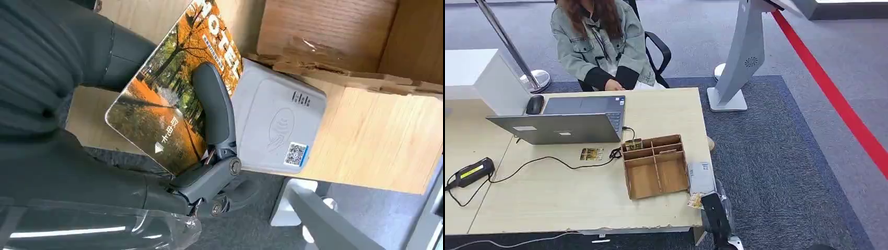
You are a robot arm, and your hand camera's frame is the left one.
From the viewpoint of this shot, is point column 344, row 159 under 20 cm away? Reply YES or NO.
NO
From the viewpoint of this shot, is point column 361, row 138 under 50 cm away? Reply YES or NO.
YES
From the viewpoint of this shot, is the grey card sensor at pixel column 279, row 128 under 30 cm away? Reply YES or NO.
YES
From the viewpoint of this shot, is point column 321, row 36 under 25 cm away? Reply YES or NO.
YES
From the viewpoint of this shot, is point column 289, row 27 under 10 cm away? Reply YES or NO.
NO
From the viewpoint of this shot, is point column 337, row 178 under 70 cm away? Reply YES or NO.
YES
